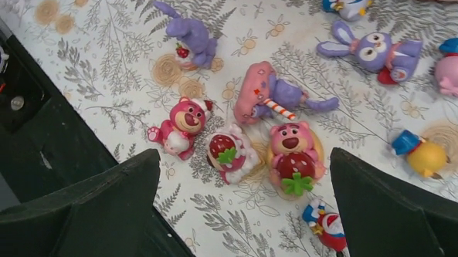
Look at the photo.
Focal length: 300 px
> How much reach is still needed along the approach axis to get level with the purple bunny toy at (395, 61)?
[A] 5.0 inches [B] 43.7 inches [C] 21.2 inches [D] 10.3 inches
A
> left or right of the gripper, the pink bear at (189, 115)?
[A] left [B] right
A
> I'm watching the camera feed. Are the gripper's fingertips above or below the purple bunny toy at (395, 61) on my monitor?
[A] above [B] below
B
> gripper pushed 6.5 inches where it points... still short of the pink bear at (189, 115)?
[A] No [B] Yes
A
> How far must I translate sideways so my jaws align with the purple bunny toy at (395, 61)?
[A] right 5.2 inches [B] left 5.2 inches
A
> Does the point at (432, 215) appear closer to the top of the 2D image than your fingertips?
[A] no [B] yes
A
